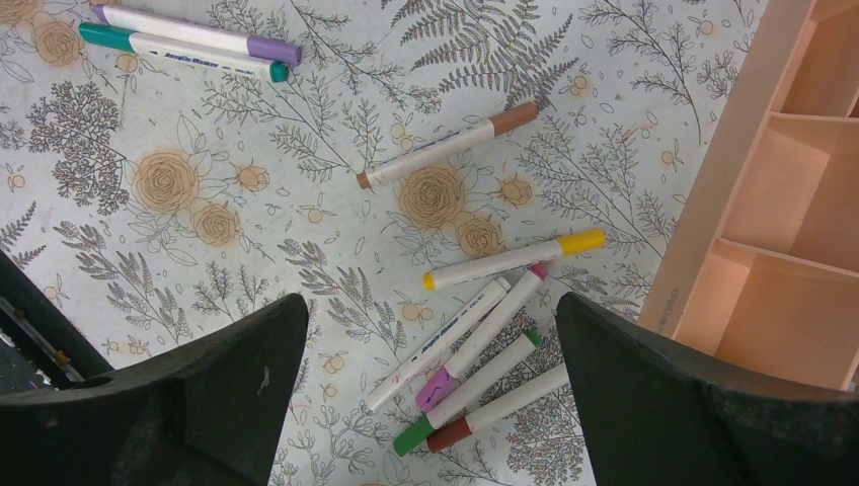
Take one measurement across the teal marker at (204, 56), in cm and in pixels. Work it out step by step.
True size ≈ 12.5 cm
Edge pixels: (80, 30), (286, 74)
Size in the image = √((286 - 80)² + (74 - 30)²) = 211 px
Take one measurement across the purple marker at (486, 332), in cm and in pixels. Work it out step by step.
True size ≈ 12.3 cm
Edge pixels: (420, 407), (544, 268)
Size in the image = √((544 - 420)² + (407 - 268)²) = 186 px
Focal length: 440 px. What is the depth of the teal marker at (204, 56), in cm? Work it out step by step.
Distance from the camera = focal length × true size / size in the image = 440 × 12.5 / 211 = 26.1 cm
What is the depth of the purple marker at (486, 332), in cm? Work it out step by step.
Distance from the camera = focal length × true size / size in the image = 440 × 12.3 / 186 = 29.1 cm
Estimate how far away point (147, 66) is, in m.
0.275
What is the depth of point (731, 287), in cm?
29.8
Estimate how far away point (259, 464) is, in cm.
10.9
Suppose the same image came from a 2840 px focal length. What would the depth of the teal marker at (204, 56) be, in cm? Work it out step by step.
Distance from the camera = focal length × true size / size in the image = 2840 × 12.5 / 211 = 168.2 cm
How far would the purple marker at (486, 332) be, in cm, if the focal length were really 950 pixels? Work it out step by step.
Distance from the camera = focal length × true size / size in the image = 950 × 12.3 / 186 = 62.8 cm
